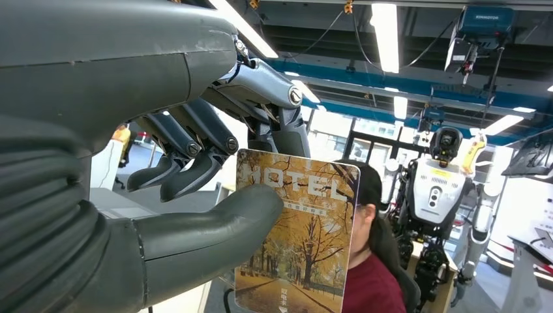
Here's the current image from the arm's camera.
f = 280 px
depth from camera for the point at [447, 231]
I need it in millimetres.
About 1811 mm.

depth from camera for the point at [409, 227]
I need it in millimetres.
About 1882 mm.

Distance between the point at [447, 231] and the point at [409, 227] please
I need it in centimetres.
About 22.7 cm.

